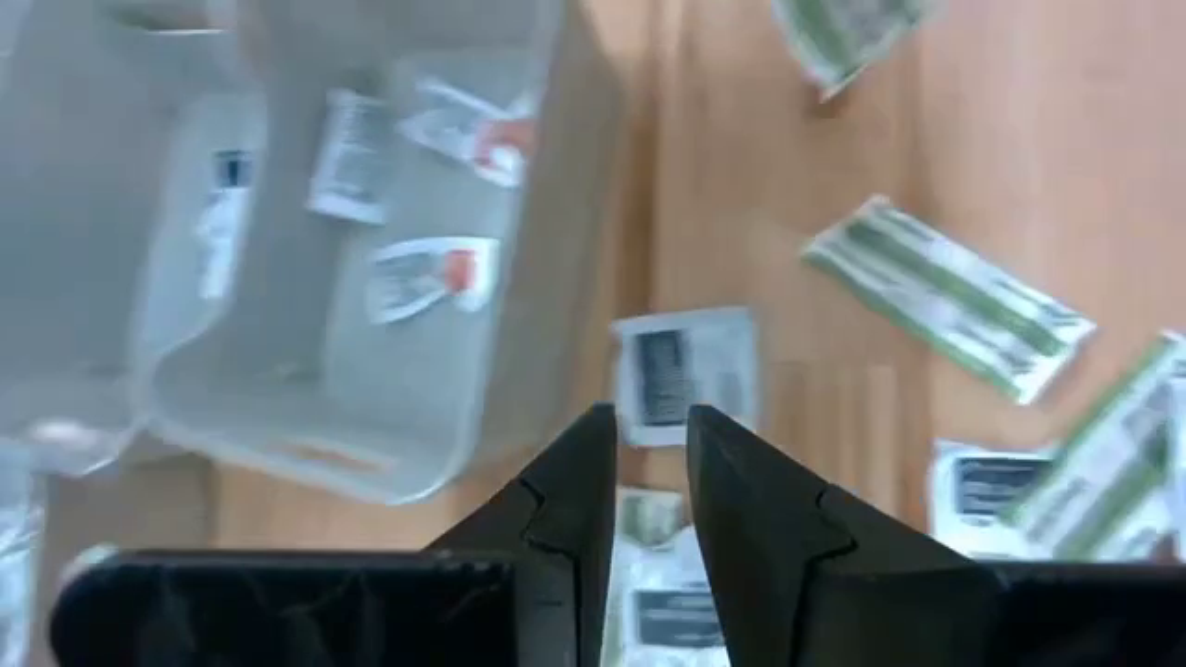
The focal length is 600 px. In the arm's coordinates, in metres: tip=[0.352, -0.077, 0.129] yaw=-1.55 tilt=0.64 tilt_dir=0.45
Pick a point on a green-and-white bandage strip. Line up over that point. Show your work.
Green-and-white bandage strip: pixel (1010, 334)
Spot straight below the gripper: (723, 460)
Gap right in the picture ≈ 0.097 m
Gap up in the picture ≈ 0.040 m
Picture right, in the arm's axes = (cos(yaw), sin(yaw)) = (cos(-1.55), sin(-1.55)) = (0.021, -1.000)
Picture up, in the arm's axes = (-sin(yaw), cos(yaw)) = (1.000, 0.021)
Move = gap right × picture right + gap up × picture up = 0.097 × (0.021, -1.000) + 0.040 × (1.000, 0.021) = (0.042, -0.096) m
Goal = tip + move = (0.352, -0.077) + (0.042, -0.096) = (0.394, -0.173) m
Distance to move = √(0.042² + (-0.096)²) = 0.105 m
Lined up before moving (within 0.02 m)? 0.105 ≥ 0.02, so no
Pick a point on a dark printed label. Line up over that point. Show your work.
Dark printed label: pixel (664, 369)
Spot straight below the gripper: (723, 460)
Gap right in the picture ≈ -0.020 m
Gap up in the picture ≈ 0.035 m
Picture right, in the arm's axes = (cos(yaw), sin(yaw)) = (cos(-1.55), sin(-1.55)) = (0.021, -1.000)
Picture up, in the arm's axes = (-sin(yaw), cos(yaw)) = (1.000, 0.021)
Move = gap right × picture right + gap up × picture up = -0.020 × (0.021, -1.000) + 0.035 × (1.000, 0.021) = (0.035, 0.021) m
Goal = tip + move = (0.352, -0.077) + (0.035, 0.021) = (0.387, -0.056) m
Distance to move = √(0.035² + 0.021²) = 0.041 m
Lined up before moving (within 0.02 m)? 0.041 ≥ 0.02, so no
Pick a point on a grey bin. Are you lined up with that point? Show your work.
Grey bin: pixel (330, 399)
Spot straight below the gripper: (723, 460)
Gap right in the picture ≈ -0.176 m
Gap up in the picture ≈ 0.029 m
Picture right, in the arm's axes = (cos(yaw), sin(yaw)) = (cos(-1.55), sin(-1.55)) = (0.021, -1.000)
Picture up, in the arm's axes = (-sin(yaw), cos(yaw)) = (1.000, 0.021)
Move = gap right × picture right + gap up × picture up = -0.176 × (0.021, -1.000) + 0.029 × (1.000, 0.021) = (0.025, 0.177) m
Goal = tip + move = (0.352, -0.077) + (0.025, 0.177) = (0.377, 0.100) m
Distance to move = √(0.025² + 0.177²) = 0.179 m
Lined up (within 0.02 m)? 0.179 ≥ 0.02, so no
